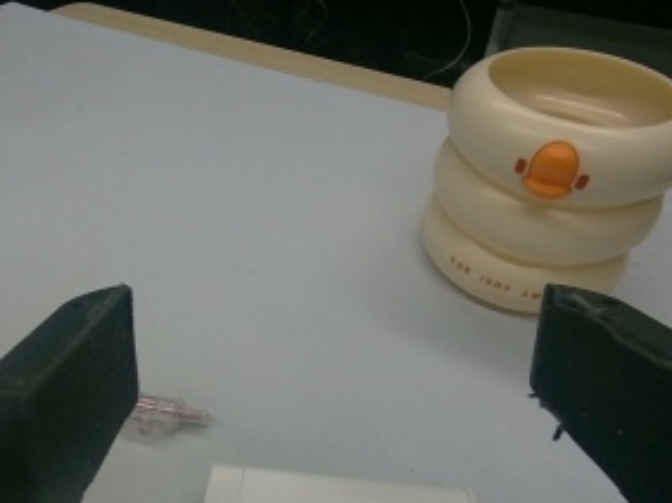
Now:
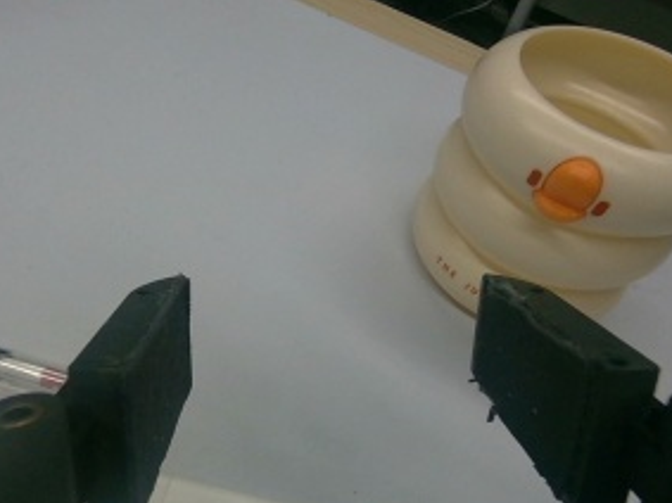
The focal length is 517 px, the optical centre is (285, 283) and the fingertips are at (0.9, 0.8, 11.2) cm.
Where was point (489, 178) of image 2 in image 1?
[483, 178]
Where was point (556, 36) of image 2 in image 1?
[519, 57]
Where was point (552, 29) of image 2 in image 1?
[513, 52]
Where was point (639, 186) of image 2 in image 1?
[611, 157]
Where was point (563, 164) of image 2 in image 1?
[543, 150]
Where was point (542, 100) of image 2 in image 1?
[514, 104]
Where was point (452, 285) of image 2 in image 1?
[467, 281]
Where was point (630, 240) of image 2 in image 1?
[617, 209]
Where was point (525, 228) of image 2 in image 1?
[523, 215]
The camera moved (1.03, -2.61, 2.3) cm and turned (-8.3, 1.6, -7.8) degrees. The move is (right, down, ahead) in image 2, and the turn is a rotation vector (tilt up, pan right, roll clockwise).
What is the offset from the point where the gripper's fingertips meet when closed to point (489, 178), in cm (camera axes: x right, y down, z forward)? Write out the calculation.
Same point in image 1: (483, 178)
Lens distortion: small
With the camera's turn undone = (483, 178) rotated by (8.3, -1.6, 7.8) degrees = (491, 127)
Parallax in y = 127 - 178 = -51 px
Pixels from centre = 127 - 283 = -156 px
Depth = (focal length · move down - pixels from centre · move ahead) / parallax = (517 · (-2.61) - (-156) · 2.3) / (-51) = (-1349.37 - (-358.8)) / (-51) = -990.57 / (-51) = 19.4 cm
Right of the camera = (x - centre x) · depth / focal length = (489 - 285) · 19.4 / 517 = 7.7 cm
Down from the camera = (y - centre y) · depth / focal length = (178 - 283) · 19.4 / 517 = -3.9 cm
Offset = (right, down, depth) - fingertips = (7.7, -3.9, 19.4) - (0.9, 0.8, 11.2) = (6.8, -4.7, 8.2) cm
Would the fingertips close on that exact spot? no
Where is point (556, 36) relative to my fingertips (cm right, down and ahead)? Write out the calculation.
Same point in image 1: (519, 57)
Lens distortion: small
With the camera's turn undone = (519, 57) rotated by (8.3, -1.6, 7.8) degrees = (554, 2)
Parallax in y = 2 - 36 = -34 px
Pixels from centre = 2 - 283 = -281 px
Depth = (focal length · move down - pixels from centre · move ahead) / parallax = (517 · (-2.61) - (-281) · 2.3) / (-34) = (-1349.37 - (-646.3)) / (-34) = -703.07 / (-34) = 20.7 cm
Right of the camera ≈ 11.0 cm
Down from the camera ≈ -10.0 cm
Offset = (right, down, depth) - fingertips = (11.0, -10.0, 20.7) - (0.9, 0.8, 11.2) = (10.1, -10.8, 9.5) cm
Would the fingertips close on that exact spot? no
